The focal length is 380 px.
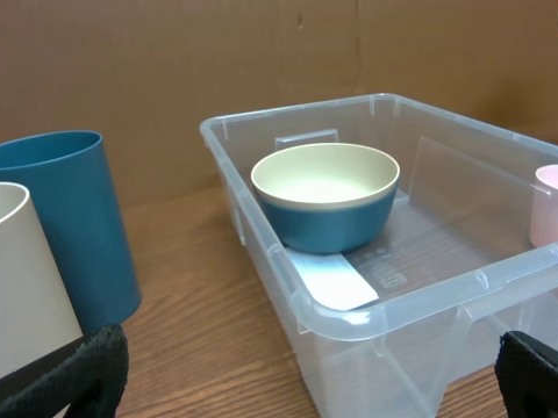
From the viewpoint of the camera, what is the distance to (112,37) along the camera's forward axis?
502 millimetres

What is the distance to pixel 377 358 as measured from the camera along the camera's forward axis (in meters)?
0.19

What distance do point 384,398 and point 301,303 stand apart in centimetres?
9.3

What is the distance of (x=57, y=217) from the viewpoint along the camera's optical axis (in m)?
0.31

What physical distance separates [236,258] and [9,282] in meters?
0.25

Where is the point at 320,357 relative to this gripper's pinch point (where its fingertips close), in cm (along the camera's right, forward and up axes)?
(1.4, 10.5, -4.5)

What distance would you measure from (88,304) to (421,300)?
297 mm

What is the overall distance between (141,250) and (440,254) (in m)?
0.36

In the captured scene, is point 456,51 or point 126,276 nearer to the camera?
point 126,276

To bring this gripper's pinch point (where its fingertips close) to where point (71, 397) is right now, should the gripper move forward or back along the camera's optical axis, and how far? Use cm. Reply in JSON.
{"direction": "back", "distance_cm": 1.7}

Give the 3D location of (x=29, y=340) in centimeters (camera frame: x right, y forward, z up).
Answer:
(-14.5, 23.4, -7.7)

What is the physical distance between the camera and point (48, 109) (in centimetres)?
51.6

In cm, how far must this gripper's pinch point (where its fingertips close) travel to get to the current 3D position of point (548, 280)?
17.4

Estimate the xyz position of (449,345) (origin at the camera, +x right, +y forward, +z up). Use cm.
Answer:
(9.6, 20.2, -7.7)

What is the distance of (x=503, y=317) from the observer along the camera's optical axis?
215 millimetres

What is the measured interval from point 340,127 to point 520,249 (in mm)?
277

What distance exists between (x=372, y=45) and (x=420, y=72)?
4.51 inches

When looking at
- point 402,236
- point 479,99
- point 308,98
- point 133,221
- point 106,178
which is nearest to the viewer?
point 106,178

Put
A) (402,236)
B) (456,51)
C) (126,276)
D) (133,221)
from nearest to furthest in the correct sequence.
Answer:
1. (126,276)
2. (402,236)
3. (133,221)
4. (456,51)

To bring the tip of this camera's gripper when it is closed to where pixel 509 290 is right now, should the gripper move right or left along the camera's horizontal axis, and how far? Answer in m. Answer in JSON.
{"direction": "right", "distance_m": 0.114}

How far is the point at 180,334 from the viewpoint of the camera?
0.35m

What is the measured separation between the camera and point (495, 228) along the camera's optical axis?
380 millimetres

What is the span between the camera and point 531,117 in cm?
80.2

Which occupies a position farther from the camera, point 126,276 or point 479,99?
point 479,99

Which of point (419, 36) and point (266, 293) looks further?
point (419, 36)

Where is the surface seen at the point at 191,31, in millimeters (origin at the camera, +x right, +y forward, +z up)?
(-118, 526, 241)

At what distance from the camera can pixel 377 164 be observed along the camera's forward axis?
0.44 metres
